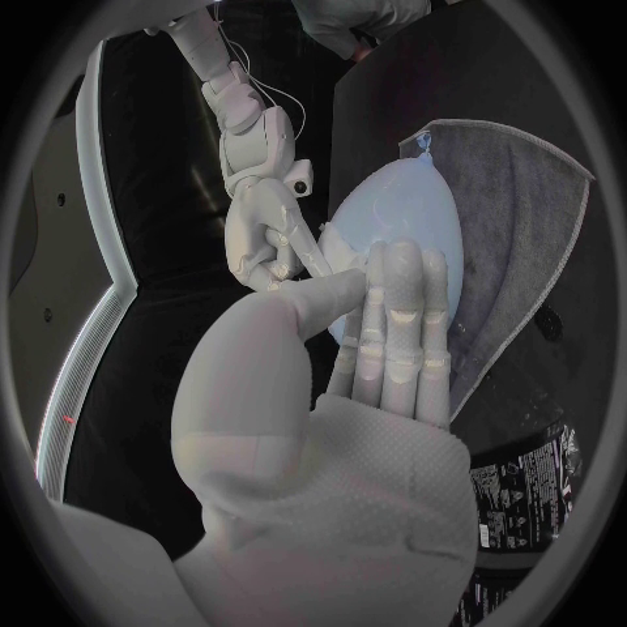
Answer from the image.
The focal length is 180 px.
Q: By what amount is point (174, 251) deeper than point (178, 358) (mm)? Tell me briefly.
A: 295 mm more distance.
Q: What's the depth of point (455, 363) in this frame (mm)? Tell me briefly.
A: Around 182 mm.
Q: Distance of point (473, 344) from the lens (mm)? Tell me briefly.
A: Approximately 156 mm.
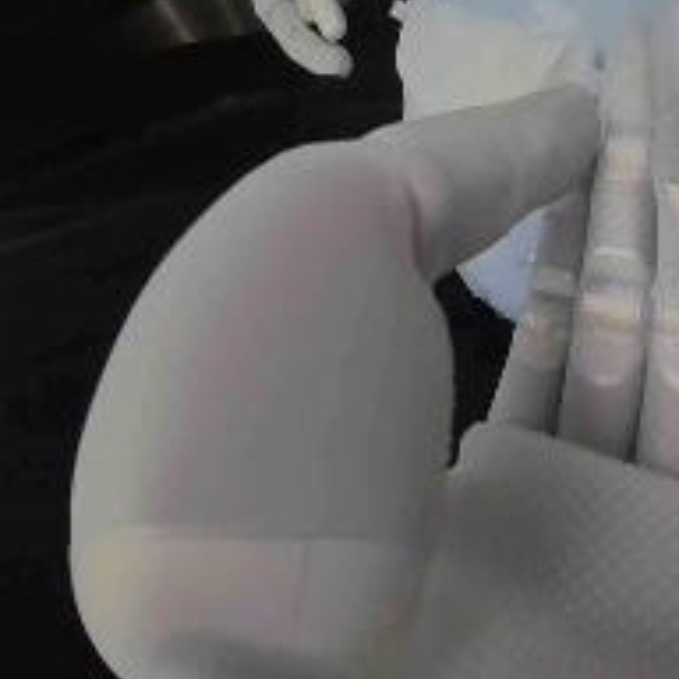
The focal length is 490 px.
Q: By what amount is point (125, 146) deeper than point (111, 274) (mm)? Tell me briefly.
A: 222 mm more distance.
Q: What's the depth of point (30, 291) in this frame (mm)? Tell me briefly.
A: Around 1124 mm.
Q: Distance of point (86, 37) from the lens (mm)? Tell me briefly.
A: Approximately 1111 mm.
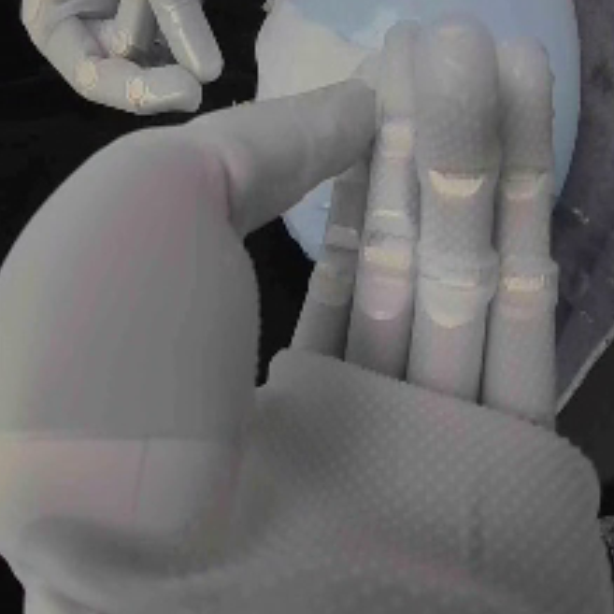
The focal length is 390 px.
Q: By what amount is point (595, 242) deeper than point (601, 82) (mm)? Tell me briefly.
A: 27 mm more distance.
Q: What's the depth of point (592, 40) in this frame (mm)? Tell me briefly.
A: Around 151 mm.
Q: Distance of point (587, 236) from the lens (mm)? Tell me briefly.
A: Approximately 187 mm.
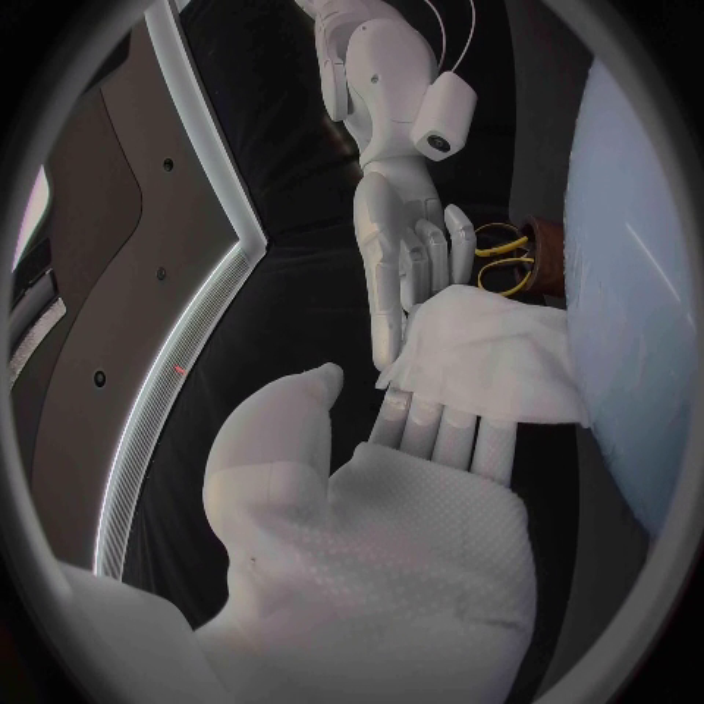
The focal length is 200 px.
Q: By what amount is point (239, 248) deeper than point (492, 272) (mm)? Tell me briefly.
A: 1011 mm more distance.
Q: What's the depth of point (355, 341) in this frame (mm)? Tell me briefly.
A: Around 753 mm.
Q: Distance of point (270, 172) from the lens (mm)? Tell me briefly.
A: Approximately 1047 mm.
